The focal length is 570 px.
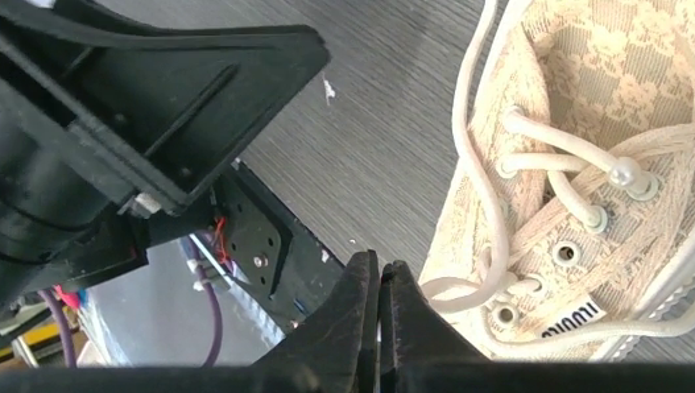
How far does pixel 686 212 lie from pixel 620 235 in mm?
19

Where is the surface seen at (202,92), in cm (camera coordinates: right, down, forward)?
(-5.3, -3.9, 21.8)

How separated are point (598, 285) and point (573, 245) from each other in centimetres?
1.5

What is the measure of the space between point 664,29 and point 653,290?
78mm

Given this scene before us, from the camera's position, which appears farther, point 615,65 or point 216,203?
point 216,203

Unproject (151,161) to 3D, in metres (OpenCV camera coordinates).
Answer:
(-0.073, -0.013, 0.220)

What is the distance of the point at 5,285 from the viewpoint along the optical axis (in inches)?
10.03

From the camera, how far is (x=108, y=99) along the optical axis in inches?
8.55

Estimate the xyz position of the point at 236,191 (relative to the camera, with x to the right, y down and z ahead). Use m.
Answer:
(-0.080, -0.003, 0.424)

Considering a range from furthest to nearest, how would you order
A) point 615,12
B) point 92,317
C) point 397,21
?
point 92,317
point 397,21
point 615,12

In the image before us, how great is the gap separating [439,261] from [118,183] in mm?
125

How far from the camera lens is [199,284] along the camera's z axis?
0.531 meters

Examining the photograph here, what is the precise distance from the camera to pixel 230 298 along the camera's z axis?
1.641 feet

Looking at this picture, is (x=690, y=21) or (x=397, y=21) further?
(x=397, y=21)

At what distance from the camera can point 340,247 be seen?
36.1 cm

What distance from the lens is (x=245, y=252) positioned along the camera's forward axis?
44.0cm

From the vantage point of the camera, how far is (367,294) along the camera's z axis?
11.3cm

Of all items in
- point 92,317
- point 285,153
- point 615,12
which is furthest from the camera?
point 92,317

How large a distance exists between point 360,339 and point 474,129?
0.406 feet

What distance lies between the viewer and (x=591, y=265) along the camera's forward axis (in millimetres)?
172

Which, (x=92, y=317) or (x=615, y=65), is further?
(x=92, y=317)

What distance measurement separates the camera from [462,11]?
0.245 m

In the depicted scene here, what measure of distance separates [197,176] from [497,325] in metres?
0.126
